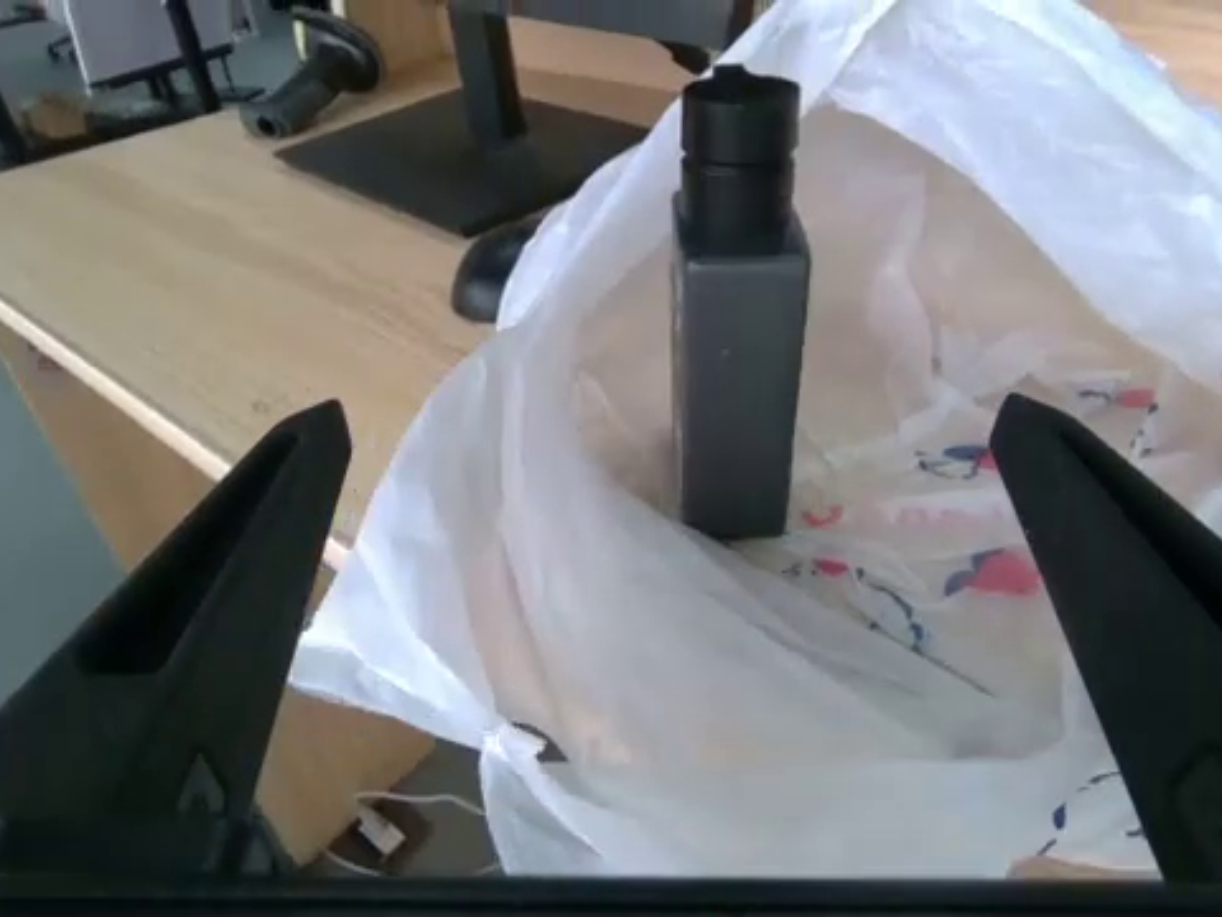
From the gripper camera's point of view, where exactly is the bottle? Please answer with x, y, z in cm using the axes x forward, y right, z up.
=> (23.0, 3.4, 3.4)
